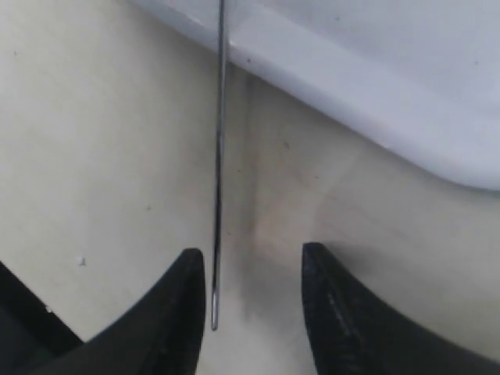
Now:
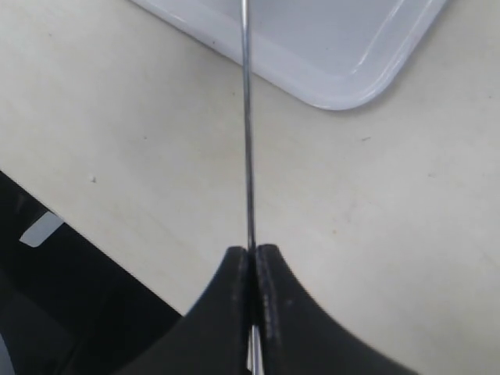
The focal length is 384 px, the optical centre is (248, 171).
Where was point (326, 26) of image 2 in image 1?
[473, 17]
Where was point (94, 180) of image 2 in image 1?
[83, 263]
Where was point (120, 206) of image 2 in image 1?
[119, 303]
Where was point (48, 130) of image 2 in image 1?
[22, 188]
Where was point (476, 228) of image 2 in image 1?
out of view
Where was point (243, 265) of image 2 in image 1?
on the gripper
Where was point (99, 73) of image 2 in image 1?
[81, 110]
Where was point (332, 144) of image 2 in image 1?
[476, 243]
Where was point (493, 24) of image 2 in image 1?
out of view
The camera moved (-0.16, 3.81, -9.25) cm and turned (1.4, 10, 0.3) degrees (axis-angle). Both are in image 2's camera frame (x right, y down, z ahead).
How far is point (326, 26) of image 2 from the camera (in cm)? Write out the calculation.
In image 1: (473, 17)
Lens distortion: small
Corrected for the turn = (473, 17) rotated by (-1.4, -10, -0.3) degrees = (388, 39)
Shift in x = 388 - 326 = 62 px
Pixels from centre = 388 - 248 = 140 px
Depth = (focal length * move right - pixels from centre * move ahead) / shift = (384 * (-0.16) - 140 * (-9.25)) / 62 = (-61.44 - (-1295)) / 62 = 1233.56 / 62 = 19.9 cm
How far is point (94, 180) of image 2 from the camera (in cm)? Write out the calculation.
In image 1: (83, 263)
Lens distortion: small
Corrected for the turn = (83, 263) rotated by (-1.4, -10, -0.3) degrees = (-5, 284)
Shift in y = 284 - 180 = 104 px
Pixels from centre = 284 - 171 = 113 px
Depth = (focal length * move down - pixels from centre * move ahead) / shift = (384 * 3.81 - 113 * (-9.25)) / 104 = (1463.04 - (-1045.25)) / 104 = 2508.29 / 104 = 24.1 cm
